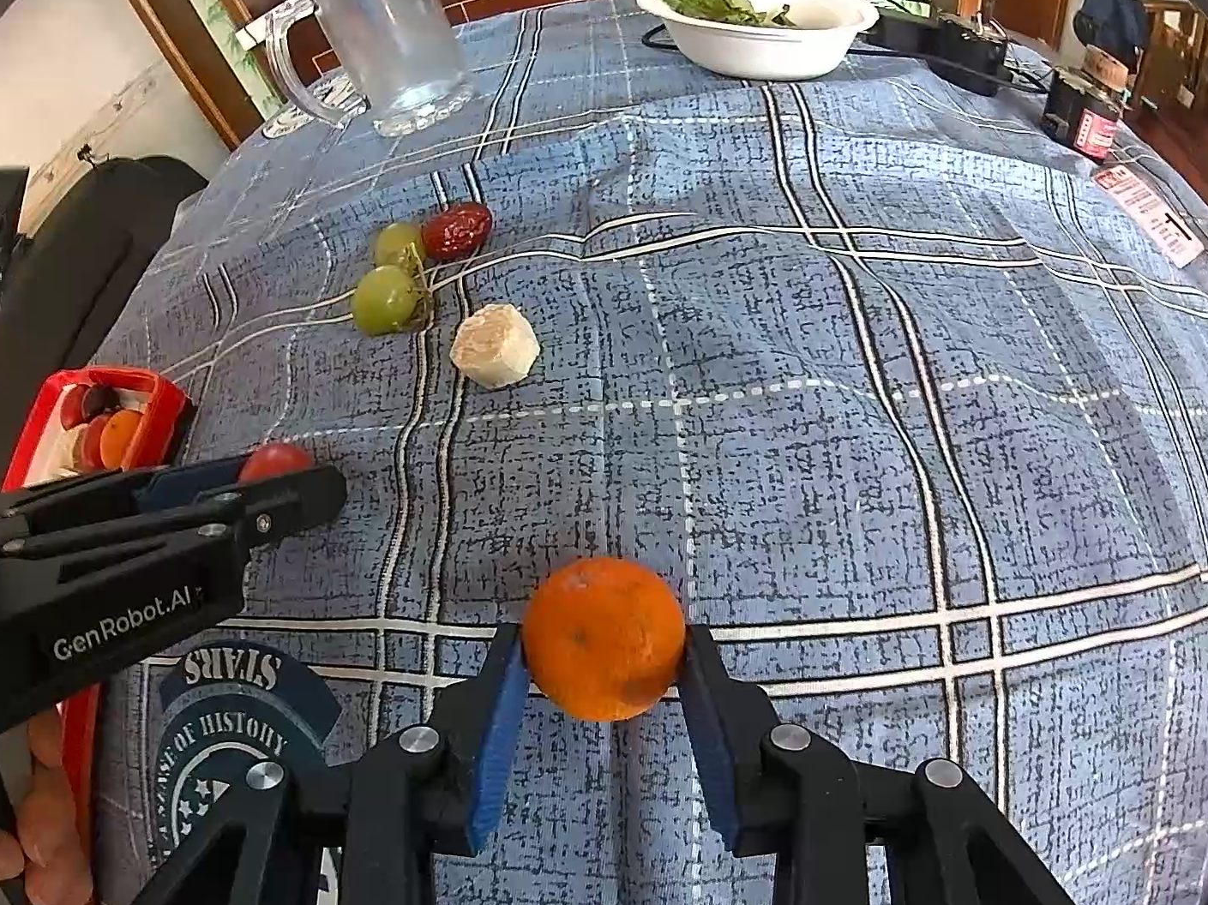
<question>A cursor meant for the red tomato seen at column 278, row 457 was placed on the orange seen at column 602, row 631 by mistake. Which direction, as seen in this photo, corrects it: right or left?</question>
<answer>Left.</answer>
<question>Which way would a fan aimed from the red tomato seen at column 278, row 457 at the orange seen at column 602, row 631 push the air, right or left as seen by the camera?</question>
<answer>Right.</answer>
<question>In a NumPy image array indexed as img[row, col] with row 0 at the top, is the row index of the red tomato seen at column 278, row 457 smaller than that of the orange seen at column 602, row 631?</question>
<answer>Yes.</answer>
